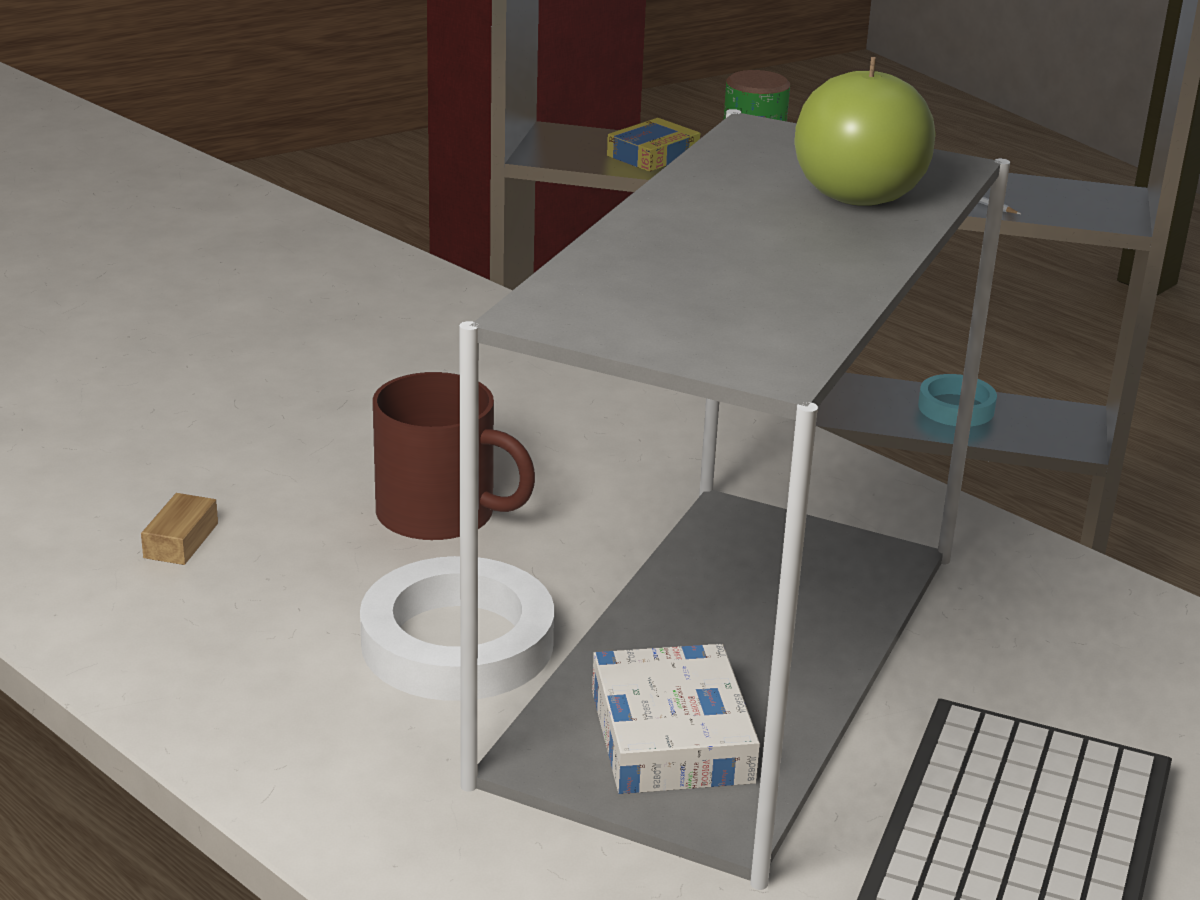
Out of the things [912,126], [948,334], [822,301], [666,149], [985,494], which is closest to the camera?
[822,301]

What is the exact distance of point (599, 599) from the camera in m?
1.167

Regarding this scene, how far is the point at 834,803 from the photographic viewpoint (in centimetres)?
100.7

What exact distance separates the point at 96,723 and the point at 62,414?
1.201ft

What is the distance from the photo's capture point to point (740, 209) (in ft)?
3.306

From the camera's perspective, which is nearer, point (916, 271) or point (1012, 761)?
point (916, 271)

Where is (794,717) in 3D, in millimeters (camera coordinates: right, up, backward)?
(109, -150, -1058)

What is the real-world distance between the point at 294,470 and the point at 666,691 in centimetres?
37.8

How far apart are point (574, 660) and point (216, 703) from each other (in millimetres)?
205

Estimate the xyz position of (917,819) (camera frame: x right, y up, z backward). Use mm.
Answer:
(163, -190, -972)

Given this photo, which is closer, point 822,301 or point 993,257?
point 822,301

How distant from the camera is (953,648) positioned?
1134 millimetres

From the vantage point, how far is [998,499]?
2771 millimetres

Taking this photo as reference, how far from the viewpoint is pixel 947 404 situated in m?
2.311

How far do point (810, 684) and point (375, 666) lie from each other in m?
0.251

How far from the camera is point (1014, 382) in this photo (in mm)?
3101

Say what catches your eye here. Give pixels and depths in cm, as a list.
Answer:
- mug [433,457]: 118.9 cm
- box [673,719]: 100.6 cm

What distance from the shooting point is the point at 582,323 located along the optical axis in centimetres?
88.0
